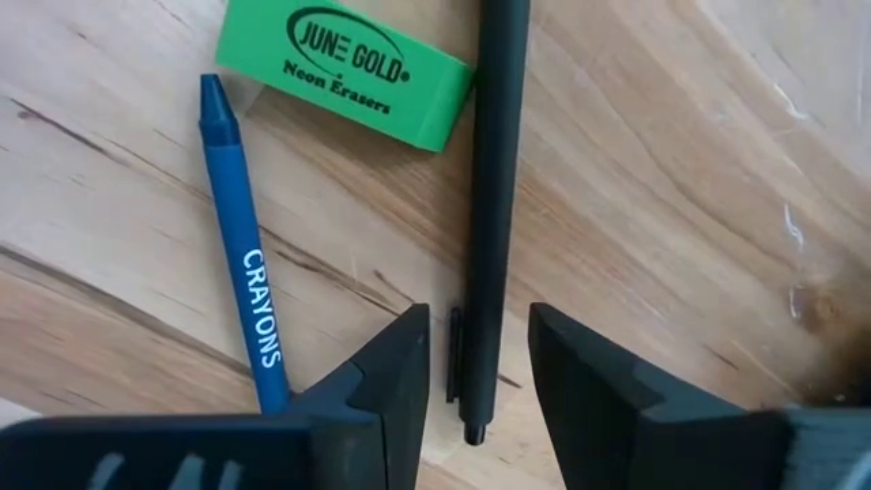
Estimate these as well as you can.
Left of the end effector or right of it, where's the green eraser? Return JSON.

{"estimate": "left"}

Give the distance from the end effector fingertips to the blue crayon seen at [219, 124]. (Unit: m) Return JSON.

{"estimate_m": 0.074}

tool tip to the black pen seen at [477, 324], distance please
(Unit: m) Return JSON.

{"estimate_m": 0.007}

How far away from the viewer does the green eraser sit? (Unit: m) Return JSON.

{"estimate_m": 0.086}

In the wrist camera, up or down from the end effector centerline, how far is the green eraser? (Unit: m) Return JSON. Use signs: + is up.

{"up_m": 0.060}

